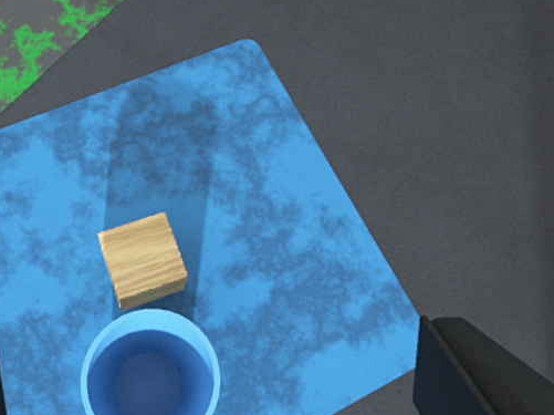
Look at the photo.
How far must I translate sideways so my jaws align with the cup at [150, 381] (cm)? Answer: 3.2 left
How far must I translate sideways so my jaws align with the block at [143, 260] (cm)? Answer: 3.5 left
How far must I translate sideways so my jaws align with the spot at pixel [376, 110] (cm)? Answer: 14.6 right
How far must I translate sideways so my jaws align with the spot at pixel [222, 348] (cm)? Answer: 1.6 right
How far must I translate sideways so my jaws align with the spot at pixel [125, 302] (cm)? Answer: 4.7 left
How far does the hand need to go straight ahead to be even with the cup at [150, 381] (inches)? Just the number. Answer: 9.5
